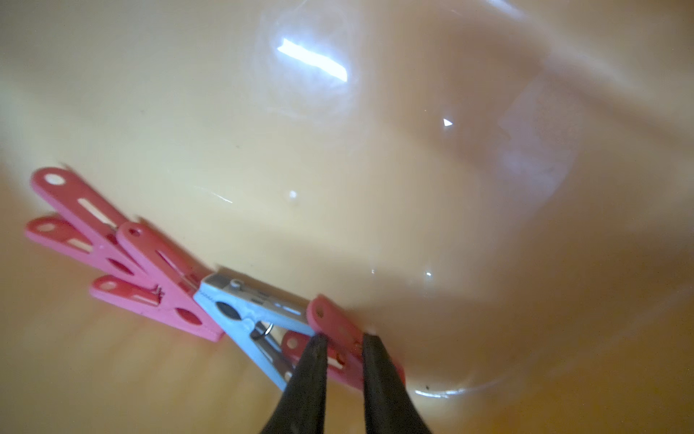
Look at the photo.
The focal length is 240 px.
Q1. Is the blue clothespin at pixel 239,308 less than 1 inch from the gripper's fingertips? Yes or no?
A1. No.

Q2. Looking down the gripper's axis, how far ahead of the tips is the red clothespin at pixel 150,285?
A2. 0.02 meters.

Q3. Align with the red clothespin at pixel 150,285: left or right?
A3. Left.

